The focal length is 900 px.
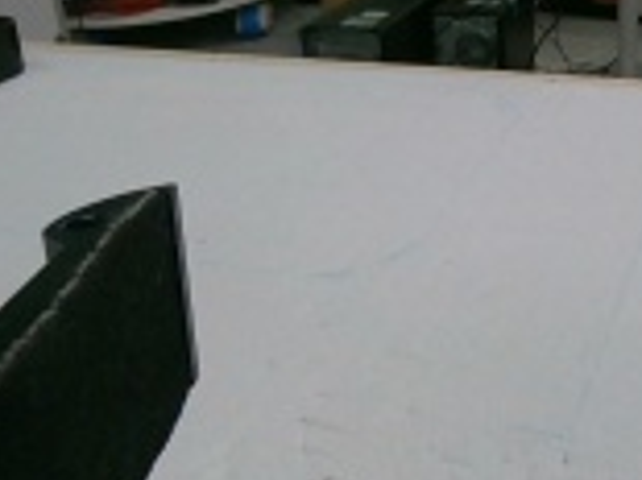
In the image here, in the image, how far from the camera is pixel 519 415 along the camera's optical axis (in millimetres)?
221

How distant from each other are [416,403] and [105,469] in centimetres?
15.2

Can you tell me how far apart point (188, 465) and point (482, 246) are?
0.409 ft

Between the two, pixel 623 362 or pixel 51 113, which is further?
pixel 51 113

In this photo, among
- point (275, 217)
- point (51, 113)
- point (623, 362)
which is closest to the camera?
point (623, 362)

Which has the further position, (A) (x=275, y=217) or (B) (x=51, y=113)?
(B) (x=51, y=113)

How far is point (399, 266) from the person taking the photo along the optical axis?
294 mm

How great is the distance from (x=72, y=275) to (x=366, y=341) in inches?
7.18

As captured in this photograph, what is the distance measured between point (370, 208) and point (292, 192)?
0.119 feet

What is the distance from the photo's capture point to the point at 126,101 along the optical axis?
0.478m

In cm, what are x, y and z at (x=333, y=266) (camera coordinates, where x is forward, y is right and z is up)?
(30.0, 0.5, -0.9)

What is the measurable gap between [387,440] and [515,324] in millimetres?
58

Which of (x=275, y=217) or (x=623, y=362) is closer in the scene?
(x=623, y=362)

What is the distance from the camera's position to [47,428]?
0.076m

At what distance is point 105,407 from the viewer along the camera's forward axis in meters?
0.086

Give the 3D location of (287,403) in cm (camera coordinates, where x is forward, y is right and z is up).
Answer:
(23.8, -0.7, -4.2)

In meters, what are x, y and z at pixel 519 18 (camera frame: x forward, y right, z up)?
(1.844, 0.422, 0.469)

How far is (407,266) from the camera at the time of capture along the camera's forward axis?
293mm

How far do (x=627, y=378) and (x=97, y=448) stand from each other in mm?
174

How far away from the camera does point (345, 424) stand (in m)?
0.228

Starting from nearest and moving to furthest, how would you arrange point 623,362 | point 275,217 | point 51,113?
point 623,362, point 275,217, point 51,113

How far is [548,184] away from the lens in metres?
0.335

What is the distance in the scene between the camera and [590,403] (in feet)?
0.722
